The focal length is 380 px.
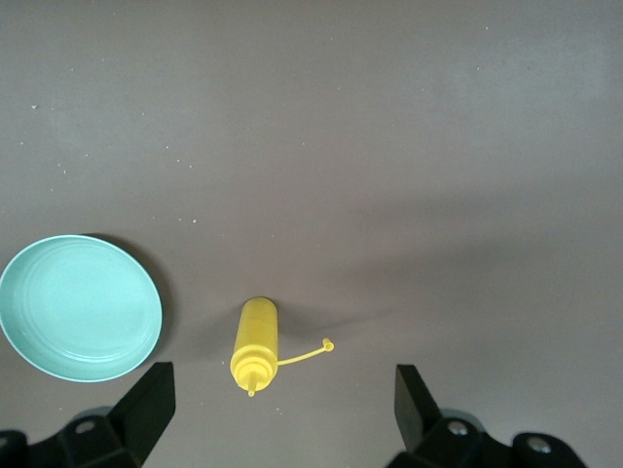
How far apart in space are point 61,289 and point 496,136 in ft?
1.948

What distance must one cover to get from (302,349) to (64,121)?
415 mm

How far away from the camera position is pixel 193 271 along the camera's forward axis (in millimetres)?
493

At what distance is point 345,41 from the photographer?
44.2 cm

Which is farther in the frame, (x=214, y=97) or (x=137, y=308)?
(x=137, y=308)

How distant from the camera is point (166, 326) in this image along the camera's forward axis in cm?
50.8

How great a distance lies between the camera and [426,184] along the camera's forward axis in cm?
48.6

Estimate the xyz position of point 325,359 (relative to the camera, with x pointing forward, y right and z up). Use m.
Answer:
(0.532, 0.016, -0.175)

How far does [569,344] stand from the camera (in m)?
0.551

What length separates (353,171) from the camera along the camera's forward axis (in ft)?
1.563

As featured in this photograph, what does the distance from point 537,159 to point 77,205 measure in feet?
1.938

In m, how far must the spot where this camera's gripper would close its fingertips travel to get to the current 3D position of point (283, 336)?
0.367

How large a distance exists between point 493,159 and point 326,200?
222 millimetres

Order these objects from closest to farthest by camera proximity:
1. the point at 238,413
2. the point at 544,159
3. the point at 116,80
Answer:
the point at 116,80 → the point at 544,159 → the point at 238,413

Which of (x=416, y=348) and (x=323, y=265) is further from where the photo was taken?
(x=416, y=348)

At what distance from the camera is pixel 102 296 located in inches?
19.29

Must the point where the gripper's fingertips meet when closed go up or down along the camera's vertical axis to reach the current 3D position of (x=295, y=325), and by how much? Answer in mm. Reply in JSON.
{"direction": "down", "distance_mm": 63}

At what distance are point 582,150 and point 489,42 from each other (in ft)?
0.622

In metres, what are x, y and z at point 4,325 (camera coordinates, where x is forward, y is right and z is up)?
(0.468, -0.388, -0.112)

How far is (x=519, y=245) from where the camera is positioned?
0.512m

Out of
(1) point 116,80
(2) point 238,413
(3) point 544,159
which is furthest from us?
(2) point 238,413

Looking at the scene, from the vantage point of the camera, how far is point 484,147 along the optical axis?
48.0 cm

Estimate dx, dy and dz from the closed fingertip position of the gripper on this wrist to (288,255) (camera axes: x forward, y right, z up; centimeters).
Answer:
(33.2, -2.2, 3.3)

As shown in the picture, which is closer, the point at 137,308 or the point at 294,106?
the point at 294,106

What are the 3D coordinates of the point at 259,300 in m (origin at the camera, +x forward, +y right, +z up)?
(0.496, -0.072, -0.086)

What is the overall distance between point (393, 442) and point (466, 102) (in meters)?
0.496

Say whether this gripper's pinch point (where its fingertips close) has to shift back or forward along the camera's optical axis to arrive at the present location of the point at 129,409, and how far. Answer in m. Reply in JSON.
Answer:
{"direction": "back", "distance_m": 0.049}
